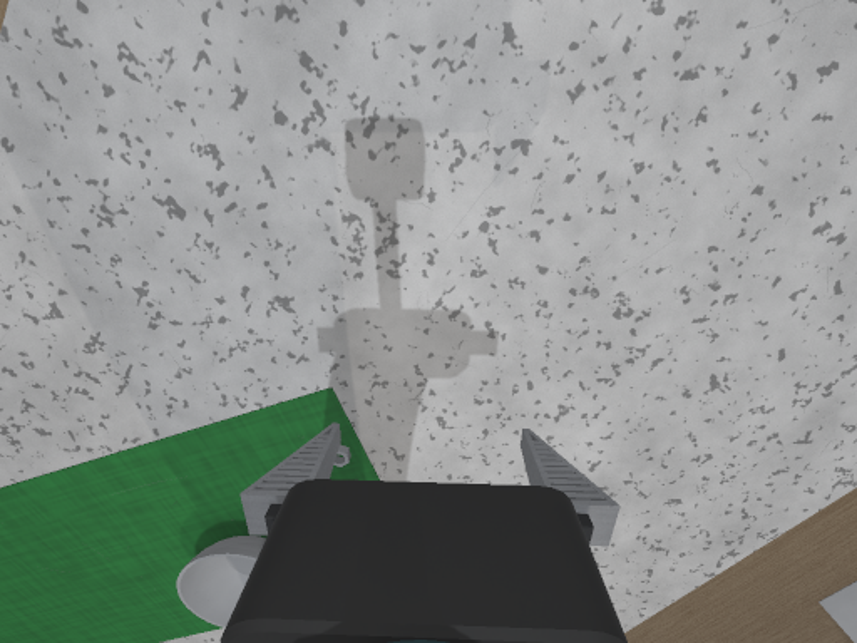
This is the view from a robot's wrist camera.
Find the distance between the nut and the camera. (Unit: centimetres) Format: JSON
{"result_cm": 32.5}
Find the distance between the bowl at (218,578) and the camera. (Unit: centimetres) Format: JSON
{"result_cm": 37.9}
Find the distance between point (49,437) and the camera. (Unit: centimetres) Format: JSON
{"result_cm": 33.0}
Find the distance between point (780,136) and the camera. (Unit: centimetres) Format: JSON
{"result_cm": 23.8}
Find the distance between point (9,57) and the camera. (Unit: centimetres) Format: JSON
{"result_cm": 22.2}
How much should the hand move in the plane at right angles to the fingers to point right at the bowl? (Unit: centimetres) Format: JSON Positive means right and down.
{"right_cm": -21.4, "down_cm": 26.9}
